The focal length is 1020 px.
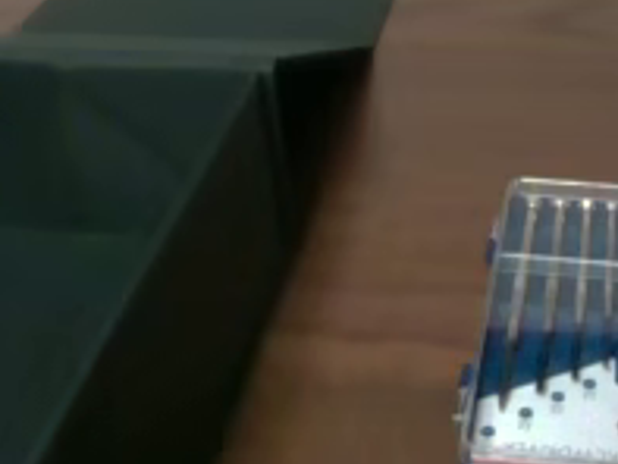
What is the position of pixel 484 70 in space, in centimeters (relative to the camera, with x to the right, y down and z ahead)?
(8.5, -7.8, 48.0)

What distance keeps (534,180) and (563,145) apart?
44 mm

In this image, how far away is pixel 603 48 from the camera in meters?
0.485

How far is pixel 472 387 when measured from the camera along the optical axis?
12.53 inches

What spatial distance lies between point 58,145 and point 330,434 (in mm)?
151

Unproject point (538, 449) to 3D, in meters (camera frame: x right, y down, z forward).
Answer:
(0.067, 0.063, 0.300)

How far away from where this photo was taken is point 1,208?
41.1cm

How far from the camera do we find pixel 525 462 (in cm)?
29.8

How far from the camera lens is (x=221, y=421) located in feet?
1.050

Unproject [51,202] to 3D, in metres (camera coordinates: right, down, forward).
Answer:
(-0.097, -0.012, 0.402)

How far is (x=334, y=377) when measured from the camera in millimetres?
338

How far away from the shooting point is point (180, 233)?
276 millimetres

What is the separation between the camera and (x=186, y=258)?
28.2 cm

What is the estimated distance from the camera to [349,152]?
0.438 meters

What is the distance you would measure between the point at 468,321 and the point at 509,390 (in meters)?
0.039

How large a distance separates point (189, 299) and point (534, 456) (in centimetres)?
10.9

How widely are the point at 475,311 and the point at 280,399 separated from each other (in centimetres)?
7.3
